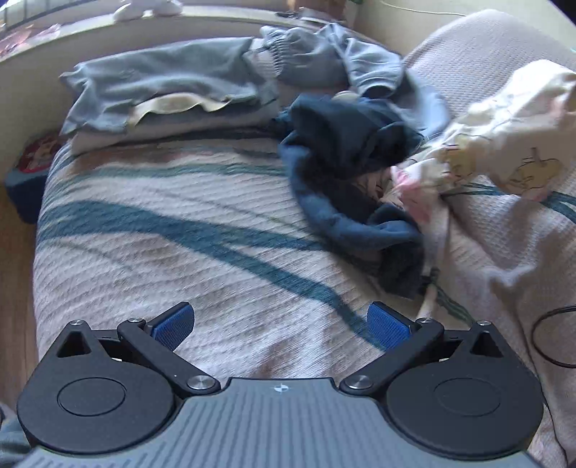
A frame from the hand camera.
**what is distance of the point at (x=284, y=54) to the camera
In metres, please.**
0.404

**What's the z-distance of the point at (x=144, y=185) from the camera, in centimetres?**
25.1

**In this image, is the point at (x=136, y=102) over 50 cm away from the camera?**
no

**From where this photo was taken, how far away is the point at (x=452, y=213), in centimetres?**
35.0

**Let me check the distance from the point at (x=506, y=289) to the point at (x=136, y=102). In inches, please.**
21.4

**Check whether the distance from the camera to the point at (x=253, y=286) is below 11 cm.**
no

